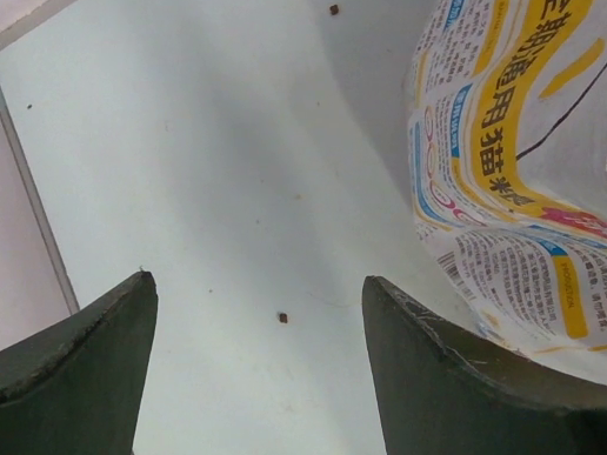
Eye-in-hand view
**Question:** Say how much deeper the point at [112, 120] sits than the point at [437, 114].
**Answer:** 257 mm

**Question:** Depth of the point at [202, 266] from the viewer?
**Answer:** 482 mm

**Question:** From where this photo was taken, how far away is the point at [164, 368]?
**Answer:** 490 mm

